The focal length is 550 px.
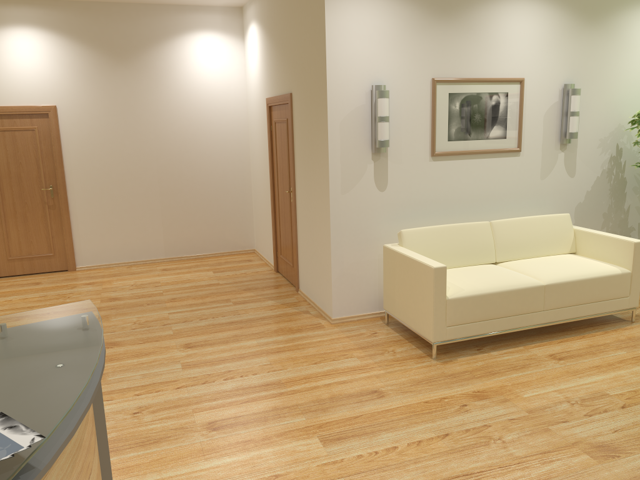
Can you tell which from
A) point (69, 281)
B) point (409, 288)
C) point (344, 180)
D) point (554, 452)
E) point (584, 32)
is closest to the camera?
point (554, 452)

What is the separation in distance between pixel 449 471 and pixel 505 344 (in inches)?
72.7

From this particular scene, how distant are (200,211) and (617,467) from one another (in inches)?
236

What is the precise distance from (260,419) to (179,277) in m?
3.66

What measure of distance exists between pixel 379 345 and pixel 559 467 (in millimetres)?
1859

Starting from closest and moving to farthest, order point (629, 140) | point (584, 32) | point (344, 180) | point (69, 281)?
point (344, 180) → point (584, 32) → point (629, 140) → point (69, 281)

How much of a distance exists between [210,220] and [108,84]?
2.18 m

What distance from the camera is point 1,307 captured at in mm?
5874

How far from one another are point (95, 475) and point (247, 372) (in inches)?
90.3

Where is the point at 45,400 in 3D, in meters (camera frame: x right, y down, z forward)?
(-0.70, 0.41, 1.43)

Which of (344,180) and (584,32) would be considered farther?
(584,32)

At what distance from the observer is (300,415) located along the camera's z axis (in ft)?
11.5

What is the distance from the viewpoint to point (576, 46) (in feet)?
17.8

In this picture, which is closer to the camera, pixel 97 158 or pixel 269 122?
pixel 269 122

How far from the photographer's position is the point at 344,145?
15.8 feet

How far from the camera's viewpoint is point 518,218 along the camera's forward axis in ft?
17.1

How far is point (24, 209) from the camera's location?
6973 millimetres

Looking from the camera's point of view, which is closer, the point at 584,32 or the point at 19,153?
the point at 584,32

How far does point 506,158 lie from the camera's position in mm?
5409

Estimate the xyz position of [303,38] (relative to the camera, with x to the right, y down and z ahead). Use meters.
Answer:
(-0.15, -1.87, 5.13)

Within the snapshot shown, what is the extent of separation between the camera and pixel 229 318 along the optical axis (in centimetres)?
533

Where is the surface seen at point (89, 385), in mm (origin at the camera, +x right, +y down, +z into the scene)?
(-679, 429, 1630)

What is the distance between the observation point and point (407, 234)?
15.8 feet
